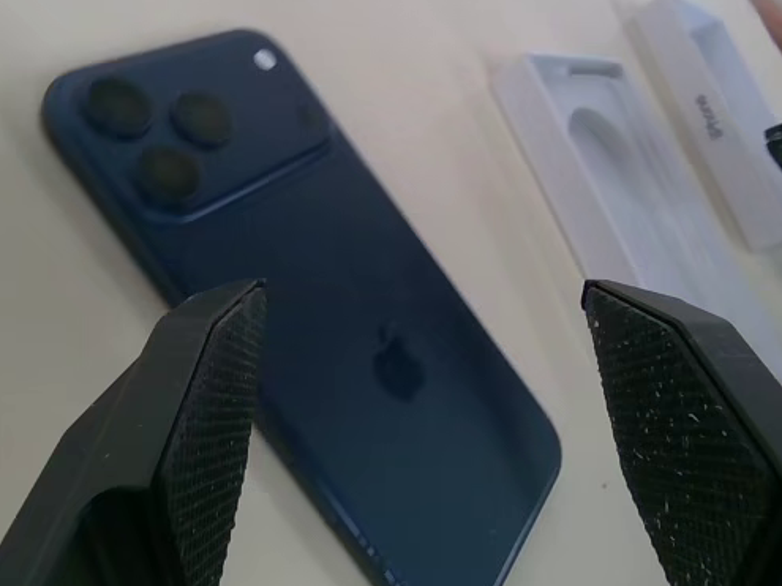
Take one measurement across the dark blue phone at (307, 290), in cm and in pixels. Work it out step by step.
True size ≈ 16.5 cm
Endpoints: (138, 56), (509, 568)
Size in the image = sqrt((509 - 138)^2 + (568 - 56)^2) = 632 px
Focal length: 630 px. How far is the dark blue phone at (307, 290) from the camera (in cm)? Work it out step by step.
Depth = focal length * true size / size in the image = 630 * 16.5 / 632 = 16.4 cm
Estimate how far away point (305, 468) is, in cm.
14.2
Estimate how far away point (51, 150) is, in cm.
14.5
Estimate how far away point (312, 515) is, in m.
0.143
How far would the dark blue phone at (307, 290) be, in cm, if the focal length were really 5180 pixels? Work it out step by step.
Depth = focal length * true size / size in the image = 5180 * 16.5 / 632 = 135.2 cm
